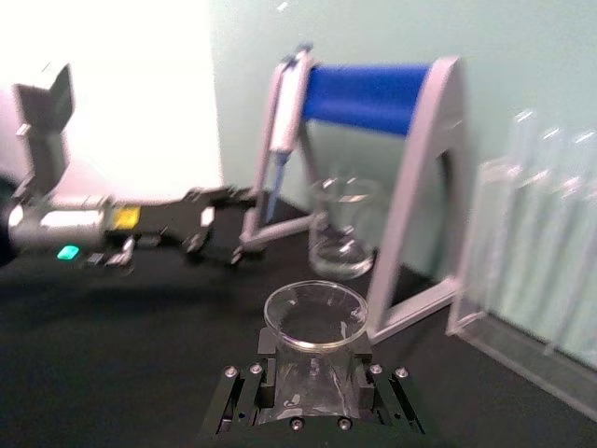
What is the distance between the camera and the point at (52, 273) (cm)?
I'd estimate 52.2cm.
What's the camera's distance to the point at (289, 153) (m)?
Looks like 0.498m.
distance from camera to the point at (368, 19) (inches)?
19.8in, roughly.
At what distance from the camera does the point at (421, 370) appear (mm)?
About 348mm.
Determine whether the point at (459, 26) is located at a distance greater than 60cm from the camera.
No.
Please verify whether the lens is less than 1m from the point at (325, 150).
Yes.
